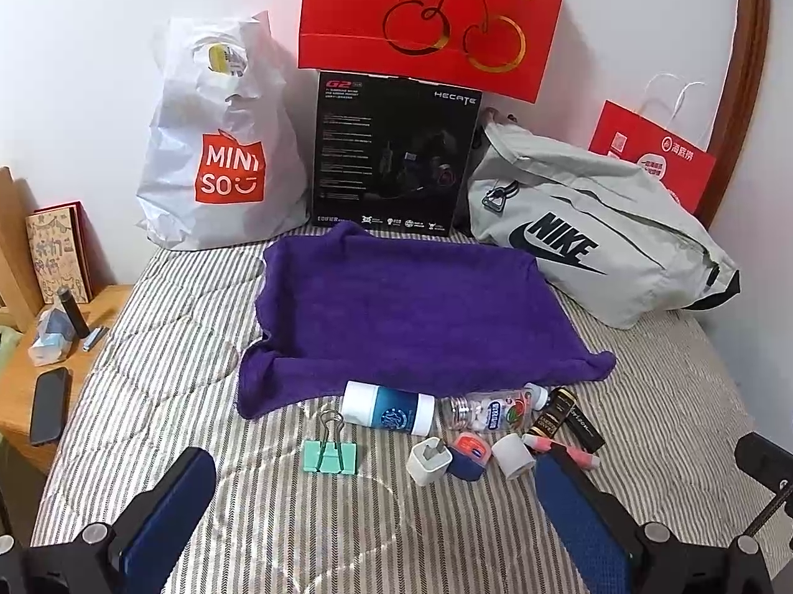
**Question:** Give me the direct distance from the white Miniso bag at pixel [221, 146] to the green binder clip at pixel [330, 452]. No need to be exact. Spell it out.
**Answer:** Fourteen inches.

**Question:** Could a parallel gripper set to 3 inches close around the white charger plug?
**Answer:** Yes.

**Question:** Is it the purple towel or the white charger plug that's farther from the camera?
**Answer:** The purple towel.

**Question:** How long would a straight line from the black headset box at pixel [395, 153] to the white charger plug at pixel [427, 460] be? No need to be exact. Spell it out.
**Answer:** Fifteen inches.

